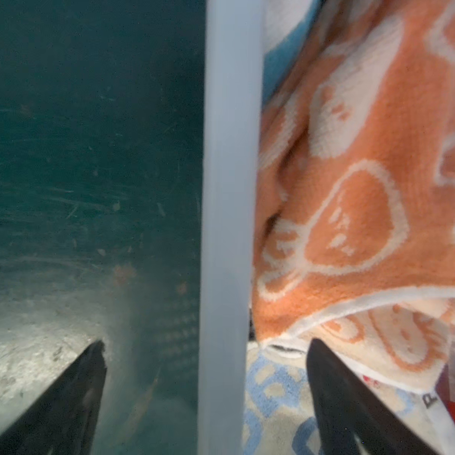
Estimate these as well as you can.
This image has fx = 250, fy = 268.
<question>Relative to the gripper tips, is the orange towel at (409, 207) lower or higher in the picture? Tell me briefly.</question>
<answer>The orange towel at (409, 207) is higher in the picture.</answer>
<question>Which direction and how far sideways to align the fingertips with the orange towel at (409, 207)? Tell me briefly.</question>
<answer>0.074 m right.</answer>
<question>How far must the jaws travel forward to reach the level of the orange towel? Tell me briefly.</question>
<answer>Approximately 0.018 m.</answer>
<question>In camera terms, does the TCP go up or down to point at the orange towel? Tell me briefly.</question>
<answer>Looks like up.</answer>
